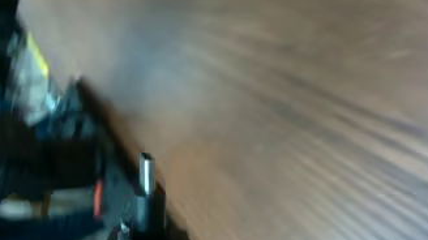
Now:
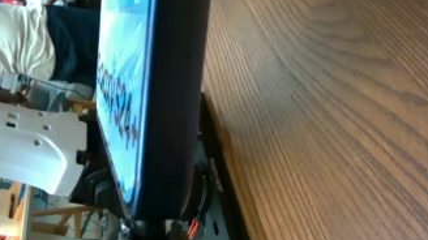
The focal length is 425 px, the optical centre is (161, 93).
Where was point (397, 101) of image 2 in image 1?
[214, 16]
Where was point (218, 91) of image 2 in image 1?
[92, 71]
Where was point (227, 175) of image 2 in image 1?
[117, 135]
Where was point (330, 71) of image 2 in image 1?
[167, 14]
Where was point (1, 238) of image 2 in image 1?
out of view
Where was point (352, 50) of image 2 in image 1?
out of view
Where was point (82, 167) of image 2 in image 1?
out of view
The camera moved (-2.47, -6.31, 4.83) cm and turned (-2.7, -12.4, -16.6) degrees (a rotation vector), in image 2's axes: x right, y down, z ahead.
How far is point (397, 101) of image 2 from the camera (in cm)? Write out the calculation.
Same point in image 1: (214, 16)
Lens distortion: small
Without the rotation = (214, 16) rotated by (2.7, 12.4, 16.6) degrees = (336, 24)
Parallax in y = 24 - 101 = -77 px
Pixels from centre = 24 - 93 = -69 px
Depth = (focal length * move down - pixels from centre * move ahead) / parallax = (425 * (-6.31) - (-69) * 4.83) / (-77) = (-2681.75 - (-333.27)) / (-77) = -2348.48 / (-77) = 30.5 cm
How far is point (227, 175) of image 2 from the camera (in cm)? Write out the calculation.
Same point in image 1: (117, 135)
Lens distortion: small
Without the rotation = (117, 135) rotated by (2.7, 12.4, 16.6) degrees = (201, 114)
Parallax in y = 114 - 175 = -61 px
Pixels from centre = 114 - 93 = 21 px
Depth = (focal length * move down - pixels from centre * move ahead) / parallax = (425 * (-6.31) - 21 * 4.83) / (-61) = (-2681.75 - 101.43) / (-61) = -2783.18 / (-61) = 45.6 cm
